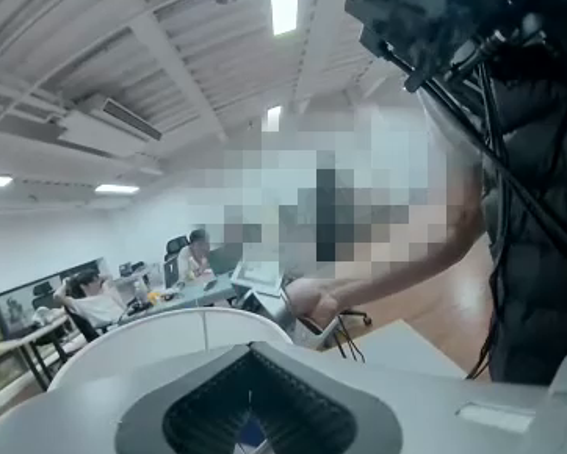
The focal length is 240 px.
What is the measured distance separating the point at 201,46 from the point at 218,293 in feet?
8.080

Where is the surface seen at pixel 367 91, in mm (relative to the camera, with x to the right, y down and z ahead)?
(1809, -2771, 4491)

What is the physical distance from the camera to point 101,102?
176.7 centimetres

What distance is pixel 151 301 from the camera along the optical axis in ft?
4.880

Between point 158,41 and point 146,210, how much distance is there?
11.864 ft

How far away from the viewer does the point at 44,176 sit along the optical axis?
7.997ft

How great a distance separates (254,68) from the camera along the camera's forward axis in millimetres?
2862

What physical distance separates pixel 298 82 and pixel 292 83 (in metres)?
0.194

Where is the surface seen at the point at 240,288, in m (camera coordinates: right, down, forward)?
(-0.053, 0.079, 0.291)

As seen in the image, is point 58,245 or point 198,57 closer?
point 198,57

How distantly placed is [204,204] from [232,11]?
3.423 metres

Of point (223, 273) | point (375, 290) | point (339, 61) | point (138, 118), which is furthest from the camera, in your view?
point (339, 61)

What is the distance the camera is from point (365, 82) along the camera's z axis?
4331 millimetres

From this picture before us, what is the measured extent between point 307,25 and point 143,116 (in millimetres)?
2501

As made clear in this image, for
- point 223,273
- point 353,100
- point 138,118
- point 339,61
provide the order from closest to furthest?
point 223,273 → point 138,118 → point 339,61 → point 353,100

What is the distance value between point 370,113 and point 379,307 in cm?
418.8

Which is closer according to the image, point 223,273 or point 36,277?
point 223,273

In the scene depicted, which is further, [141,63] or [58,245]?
[58,245]

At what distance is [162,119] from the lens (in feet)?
10.239

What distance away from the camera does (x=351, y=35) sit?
9.176ft

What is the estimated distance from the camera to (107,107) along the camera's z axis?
184.2 centimetres

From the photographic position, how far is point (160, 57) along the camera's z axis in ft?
5.586

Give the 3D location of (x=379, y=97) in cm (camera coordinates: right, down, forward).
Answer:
(213.2, -272.3, 464.2)
